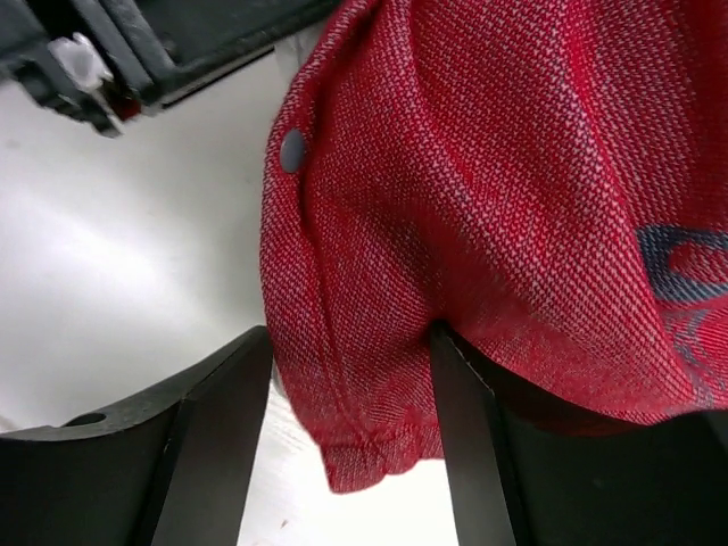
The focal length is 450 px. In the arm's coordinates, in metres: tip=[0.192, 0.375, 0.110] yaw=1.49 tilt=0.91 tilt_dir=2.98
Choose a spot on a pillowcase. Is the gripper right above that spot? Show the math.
Pillowcase: pixel (489, 171)
Where the gripper would land: (350, 334)
Offset right in the image ≈ 0.034 m
Offset up in the image ≈ 0.044 m
Image right, in the arm's axes = (cos(yaw), sin(yaw)) = (cos(1.49), sin(1.49)) = (0.081, 0.997)
Image up, in the arm's axes = (-sin(yaw), cos(yaw)) = (-0.997, 0.081)
Move = offset right × image right + offset up × image up = 0.034 × (0.081, 0.997) + 0.044 × (-0.997, 0.081) = (-0.041, 0.037) m
Goal = tip + move = (0.192, 0.375) + (-0.041, 0.037) = (0.151, 0.412) m
Length of the move = √((-0.041)² + 0.037²) = 0.055 m
Lined up (within 0.02 m)? 0.055 ≥ 0.02, so no
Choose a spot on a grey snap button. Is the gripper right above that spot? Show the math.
Grey snap button: pixel (294, 149)
Where the gripper would land: (350, 334)
Offset right in the image ≈ -0.016 m
Offset up in the image ≈ 0.054 m
Image right, in the arm's axes = (cos(yaw), sin(yaw)) = (cos(1.49), sin(1.49)) = (0.081, 0.997)
Image up, in the arm's axes = (-sin(yaw), cos(yaw)) = (-0.997, 0.081)
Move = offset right × image right + offset up × image up = -0.016 × (0.081, 0.997) + 0.054 × (-0.997, 0.081) = (-0.055, -0.012) m
Goal = tip + move = (0.192, 0.375) + (-0.055, -0.012) = (0.137, 0.363) m
Length of the move = √((-0.055)² + (-0.012)²) = 0.056 m
Lined up (within 0.02 m)? 0.056 ≥ 0.02, so no
